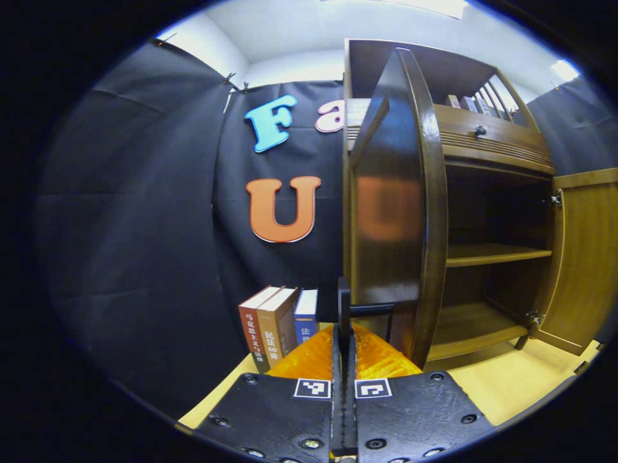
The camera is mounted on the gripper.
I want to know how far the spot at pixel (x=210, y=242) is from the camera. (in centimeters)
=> Roughly 76.7 centimeters.
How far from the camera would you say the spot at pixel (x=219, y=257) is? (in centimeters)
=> Roughly 86.2 centimeters.
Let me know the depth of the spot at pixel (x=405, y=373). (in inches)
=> Roughly 2.5 inches.
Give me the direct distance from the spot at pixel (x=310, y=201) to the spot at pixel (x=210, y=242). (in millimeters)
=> Roughly 444 millimeters.
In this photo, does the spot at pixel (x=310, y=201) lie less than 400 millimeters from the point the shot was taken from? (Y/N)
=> N.
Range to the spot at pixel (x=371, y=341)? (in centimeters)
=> Roughly 10.0 centimeters.
